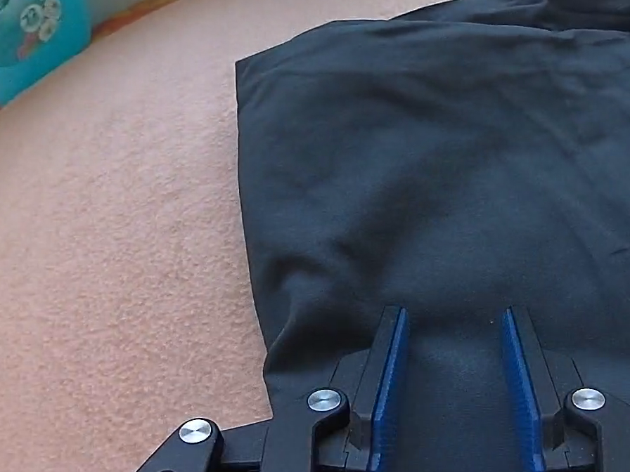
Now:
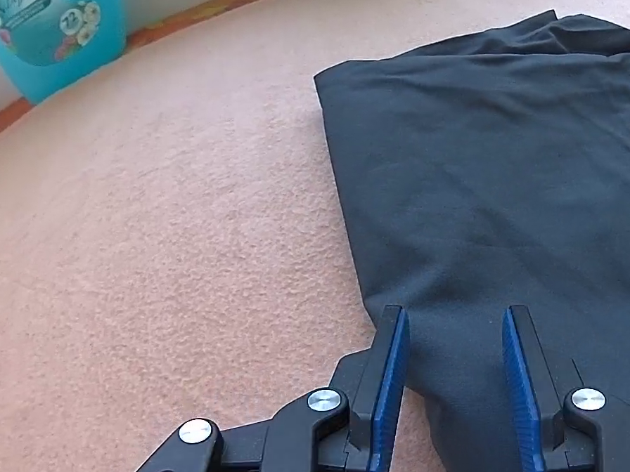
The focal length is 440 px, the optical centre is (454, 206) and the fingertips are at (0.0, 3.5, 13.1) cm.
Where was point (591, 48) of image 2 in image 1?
[589, 11]
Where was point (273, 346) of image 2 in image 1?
[217, 387]
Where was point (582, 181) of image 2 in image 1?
[566, 168]
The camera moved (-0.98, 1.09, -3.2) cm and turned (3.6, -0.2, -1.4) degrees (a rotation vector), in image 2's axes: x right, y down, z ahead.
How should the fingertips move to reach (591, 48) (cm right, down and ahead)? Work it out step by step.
Match in image 1: (589, 11)
Lens distortion: too large to triangulate
Depth by eye: about 25.1 cm
Right of the camera: about 8.5 cm
Down from the camera: about -9.8 cm
From the fingertips = (right, down, depth) - fingertips = (8.5, -9.8, 25.1) - (0.0, 3.5, 13.1) = (8.5, -13.3, 12.0) cm
Is that point where the fingertips would close? no
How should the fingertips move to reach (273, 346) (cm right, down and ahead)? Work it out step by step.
Match in image 1: (217, 387)
Lens distortion: too large to triangulate
Depth by eye: about 14.0 cm
Right of the camera: about -6.4 cm
Down from the camera: about 4.9 cm
From the fingertips = (right, down, depth) - fingertips = (-6.4, 4.9, 14.0) - (0.0, 3.5, 13.1) = (-6.4, 1.4, 0.9) cm
Is that point where the fingertips would close? no
